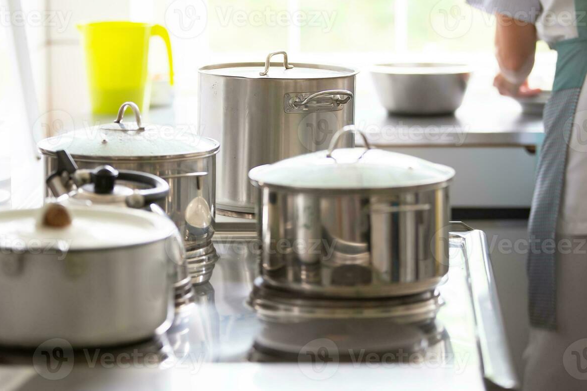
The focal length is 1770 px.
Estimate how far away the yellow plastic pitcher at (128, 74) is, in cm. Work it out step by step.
Opposite edges: (86, 68), (173, 68)
True span ~ 22.0 cm
Span in pixels = 173 - 86 = 87 px
Depth = focal length * true span / span in pixels = 1770 * 22.0 / 87 = 447.6 cm
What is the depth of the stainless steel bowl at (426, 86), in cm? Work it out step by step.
Opposite edges: (369, 73), (471, 73)
True span ~ 26.4 cm
Span in pixels = 471 - 369 = 102 px
Depth = focal length * true span / span in pixels = 1770 * 26.4 / 102 = 458.1 cm
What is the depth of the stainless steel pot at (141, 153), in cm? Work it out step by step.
Opposite edges: (39, 142), (213, 233)
True span ~ 29.9 cm
Span in pixels = sqrt((213 - 39)**2 + (233 - 142)**2) = 196 px
Depth = focal length * true span / span in pixels = 1770 * 29.9 / 196 = 270.0 cm
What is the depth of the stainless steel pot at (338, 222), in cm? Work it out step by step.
Opposite edges: (248, 174), (455, 174)
True span ~ 29.9 cm
Span in pixels = 455 - 248 = 207 px
Depth = focal length * true span / span in pixels = 1770 * 29.9 / 207 = 255.7 cm
